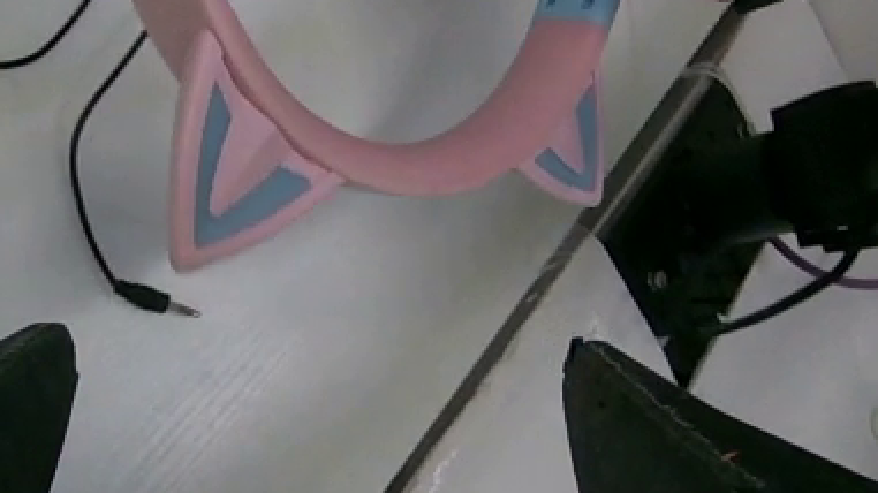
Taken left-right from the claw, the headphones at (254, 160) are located 16 millimeters to the left.
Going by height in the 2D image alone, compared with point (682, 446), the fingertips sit higher.
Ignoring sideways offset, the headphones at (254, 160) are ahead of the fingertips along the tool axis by 61 millimeters.
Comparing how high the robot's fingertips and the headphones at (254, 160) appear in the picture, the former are lower.
